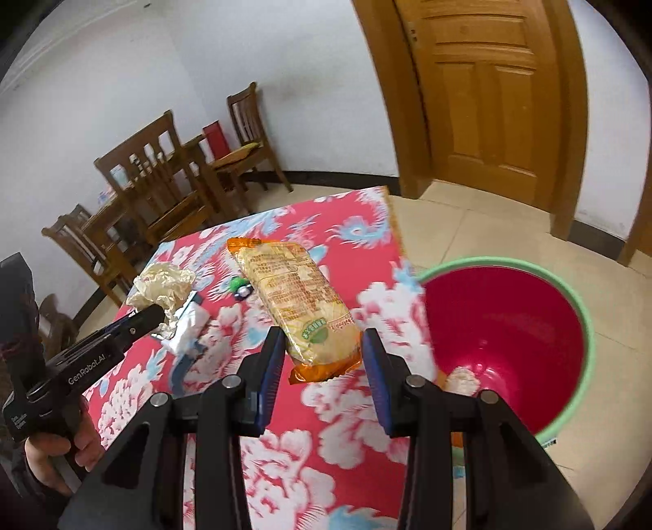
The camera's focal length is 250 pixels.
[request] Tell me the distance from the viewpoint to the orange-edged snack packet @ <298, 302>. Give it in inches. Just the number.
[reply] 5.0
[request] whats closer to the camera the surface at <265, 165> or the surface at <119, 218>
[reply] surface at <119, 218>
[request] Depth reading at the surface at <413, 204>? Give it in inches. Just the number.
[reply] 51.5
[request] How far off is the surface at <274, 335> from whoever took this picture? Give it in inches. Just the number.
[reply] 4.3
[request] Compared with the surface at <362, 184>, is the surface at <399, 115> farther from the camera? True or false?
[reply] false
[request] From the camera's point of view, is the surface at <210, 157> more than 210 in away? True or false?
[reply] false
